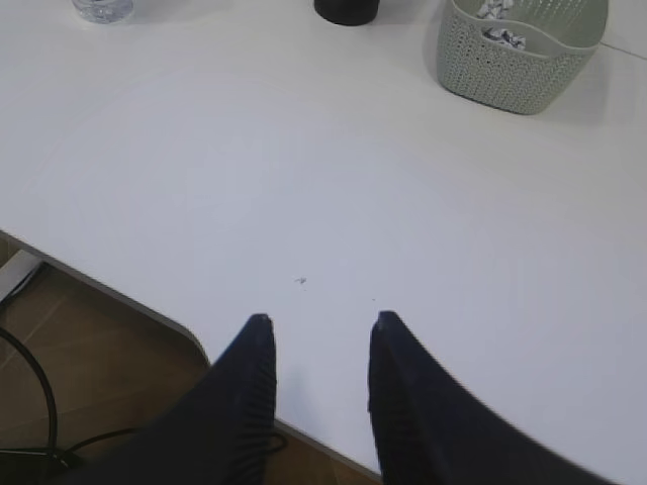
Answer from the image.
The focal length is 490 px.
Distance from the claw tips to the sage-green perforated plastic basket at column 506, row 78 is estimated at 0.443 metres.
